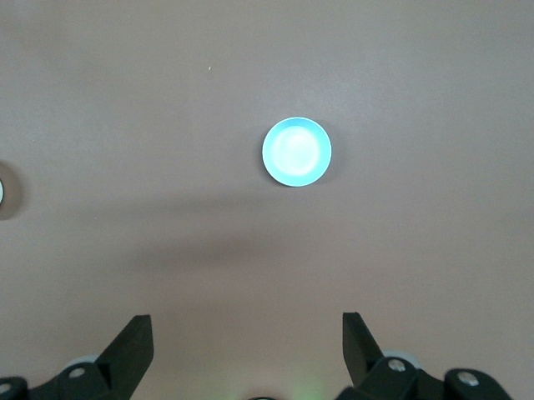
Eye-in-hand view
[INFO] estimated depth of the blue bowl: 0.591m
[INFO] the blue bowl - width: 0.125m
